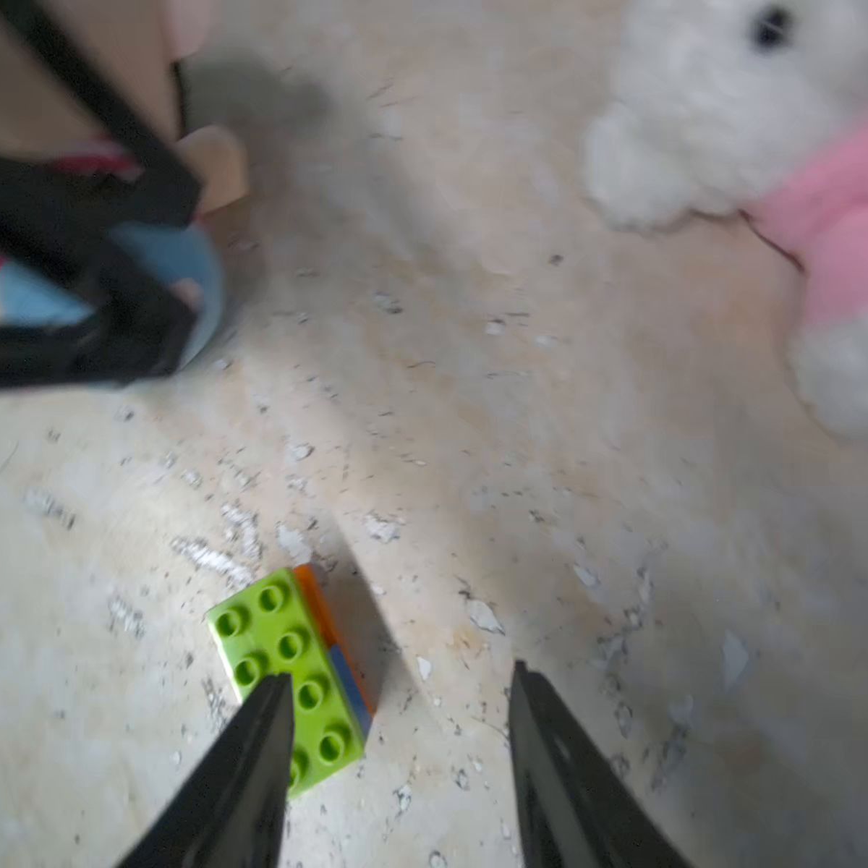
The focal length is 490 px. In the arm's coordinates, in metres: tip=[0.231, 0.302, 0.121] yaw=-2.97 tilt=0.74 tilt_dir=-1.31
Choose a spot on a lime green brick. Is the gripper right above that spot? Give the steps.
Lime green brick: at (262, 625)
Going straight down, the gripper lands at: (407, 630)
Gap right in the image ≈ -0.050 m
Gap up in the image ≈ 0.005 m
Image right, in the arm's axes = (cos(yaw), sin(yaw)) = (cos(-2.97), sin(-2.97)) = (-0.985, -0.171)
Image up, in the arm's axes = (-sin(yaw), cos(yaw)) = (0.171, -0.985)
Move = gap right × image right + gap up × image up = -0.050 × (-0.985, -0.171) + 0.005 × (0.171, -0.985) = (0.050, 0.004) m
Goal = tip + move = (0.231, 0.302) + (0.050, 0.004) = (0.281, 0.306) m
Distance to move = √(0.050² + 0.004²) = 0.050 m
Lined up (within 0.02 m)? 0.050 ≥ 0.02, so no
